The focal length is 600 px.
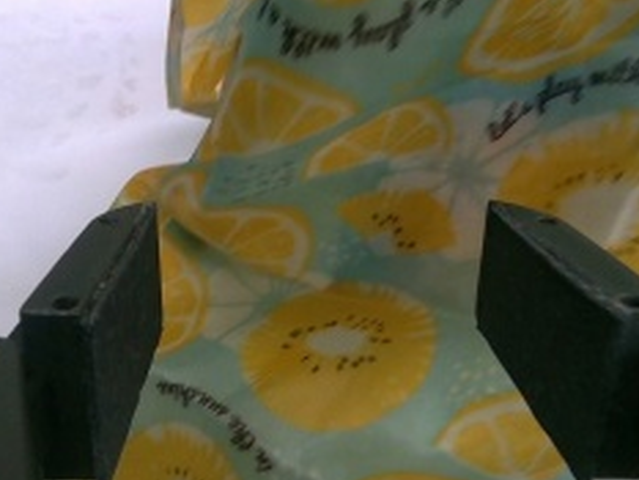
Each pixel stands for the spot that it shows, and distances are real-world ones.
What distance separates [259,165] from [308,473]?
73mm

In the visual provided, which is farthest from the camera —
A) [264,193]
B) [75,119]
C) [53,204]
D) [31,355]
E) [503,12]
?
[75,119]

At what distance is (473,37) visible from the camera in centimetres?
13.0

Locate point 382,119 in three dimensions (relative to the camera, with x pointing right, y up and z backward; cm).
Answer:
(1.4, 2.8, -13.9)

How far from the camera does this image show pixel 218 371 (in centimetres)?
15.1

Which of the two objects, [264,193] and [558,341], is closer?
[558,341]

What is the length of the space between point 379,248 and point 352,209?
13 millimetres

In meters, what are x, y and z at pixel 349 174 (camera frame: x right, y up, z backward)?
(0.007, 0.016, -0.146)

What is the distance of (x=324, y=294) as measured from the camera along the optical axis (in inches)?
6.36

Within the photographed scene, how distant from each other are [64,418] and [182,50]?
0.448ft

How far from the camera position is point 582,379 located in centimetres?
7.8

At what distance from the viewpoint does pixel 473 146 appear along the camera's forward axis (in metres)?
0.14

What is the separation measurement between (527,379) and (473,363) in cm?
5.1

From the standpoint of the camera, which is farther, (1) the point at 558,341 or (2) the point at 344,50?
(2) the point at 344,50

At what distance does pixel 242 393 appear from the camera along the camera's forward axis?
0.15 meters

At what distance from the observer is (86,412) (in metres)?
0.07

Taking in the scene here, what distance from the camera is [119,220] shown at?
0.09 meters

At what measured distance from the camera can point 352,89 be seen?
13.5 centimetres

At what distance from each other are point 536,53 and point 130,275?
0.319ft

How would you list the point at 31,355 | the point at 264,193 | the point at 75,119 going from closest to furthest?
the point at 31,355 → the point at 264,193 → the point at 75,119

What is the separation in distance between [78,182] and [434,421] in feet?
0.59

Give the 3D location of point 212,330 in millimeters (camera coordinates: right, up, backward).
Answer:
(-29, -24, -159)

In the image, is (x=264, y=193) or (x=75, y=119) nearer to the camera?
(x=264, y=193)
